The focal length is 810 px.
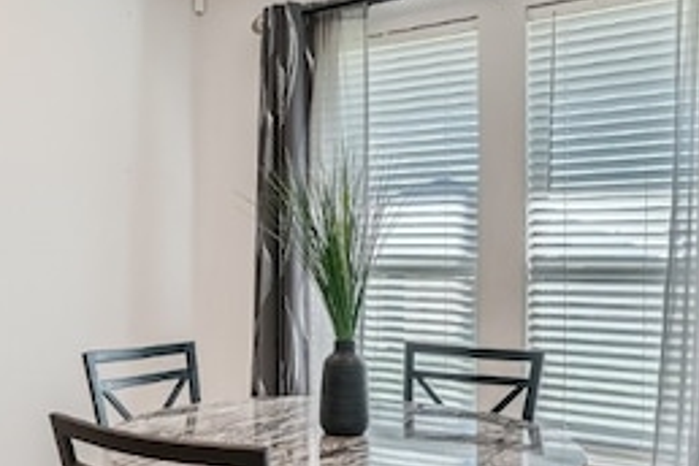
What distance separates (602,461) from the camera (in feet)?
9.75

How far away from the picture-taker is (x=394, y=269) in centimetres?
341

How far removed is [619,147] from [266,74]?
4.81ft

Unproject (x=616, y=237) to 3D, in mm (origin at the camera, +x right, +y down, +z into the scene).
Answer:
(905, 16, 2974)

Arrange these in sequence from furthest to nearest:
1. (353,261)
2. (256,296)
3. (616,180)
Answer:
(256,296)
(616,180)
(353,261)

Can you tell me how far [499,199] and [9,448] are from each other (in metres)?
2.11

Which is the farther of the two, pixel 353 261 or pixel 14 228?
pixel 14 228

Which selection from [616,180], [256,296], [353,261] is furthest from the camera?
[256,296]

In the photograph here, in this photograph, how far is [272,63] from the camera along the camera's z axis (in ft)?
11.6

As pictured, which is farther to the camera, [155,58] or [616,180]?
[155,58]

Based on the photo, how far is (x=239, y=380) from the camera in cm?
382

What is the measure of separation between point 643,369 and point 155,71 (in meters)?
2.40

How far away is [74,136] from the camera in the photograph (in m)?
3.31

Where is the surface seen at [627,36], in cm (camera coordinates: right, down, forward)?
(94, -68, 297)

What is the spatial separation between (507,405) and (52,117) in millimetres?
2064

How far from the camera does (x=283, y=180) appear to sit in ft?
11.5

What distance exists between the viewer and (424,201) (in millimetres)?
3352

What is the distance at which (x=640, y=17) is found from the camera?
9.69 feet

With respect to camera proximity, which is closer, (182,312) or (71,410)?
(71,410)

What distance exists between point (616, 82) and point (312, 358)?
1.60 meters

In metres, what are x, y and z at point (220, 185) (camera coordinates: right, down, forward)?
(-0.63, -0.23, 3.88)

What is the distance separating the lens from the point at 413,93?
3394 mm

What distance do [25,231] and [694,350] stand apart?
2413 mm
